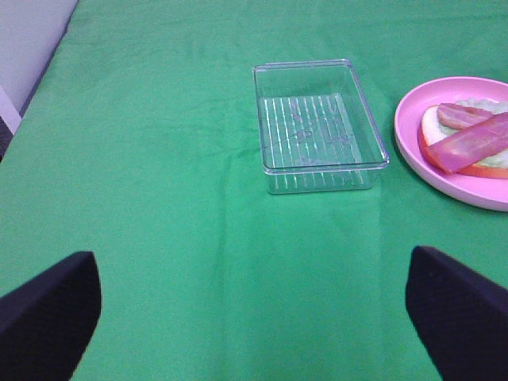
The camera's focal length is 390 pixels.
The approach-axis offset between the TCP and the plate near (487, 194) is 29.4 cm.
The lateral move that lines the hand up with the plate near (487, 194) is 26.4 cm right.
